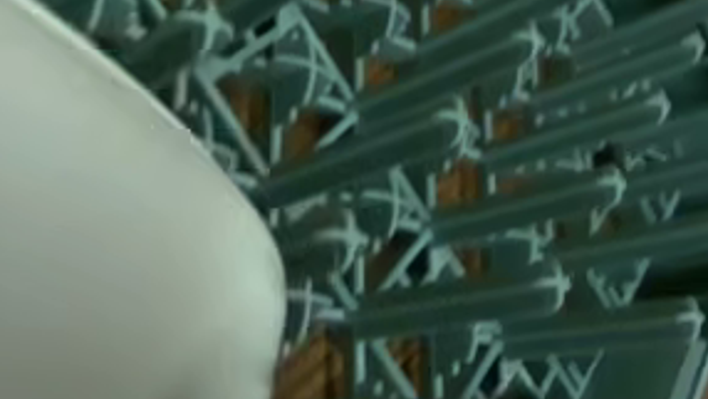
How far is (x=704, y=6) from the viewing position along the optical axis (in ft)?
1.25

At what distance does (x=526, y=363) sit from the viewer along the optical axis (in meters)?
0.32

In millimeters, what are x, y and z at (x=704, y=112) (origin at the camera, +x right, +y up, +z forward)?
(172, 43, 404)

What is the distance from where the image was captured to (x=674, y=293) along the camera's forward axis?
1.195 feet

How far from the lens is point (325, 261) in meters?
0.17

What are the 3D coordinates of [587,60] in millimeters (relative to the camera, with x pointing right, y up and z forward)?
(112, 67, 389)

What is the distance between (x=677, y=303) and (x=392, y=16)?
0.13 m

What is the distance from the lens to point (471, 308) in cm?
22.5

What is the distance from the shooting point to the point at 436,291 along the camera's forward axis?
0.773 feet

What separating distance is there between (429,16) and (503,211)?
0.11 meters

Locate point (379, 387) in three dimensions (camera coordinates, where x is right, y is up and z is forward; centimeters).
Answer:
(0.8, -5.9, 26.2)

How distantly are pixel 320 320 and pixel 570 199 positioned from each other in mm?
86

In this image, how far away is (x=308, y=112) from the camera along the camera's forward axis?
0.898 ft

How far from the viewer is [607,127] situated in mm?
293

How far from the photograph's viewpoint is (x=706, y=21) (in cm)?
39.9
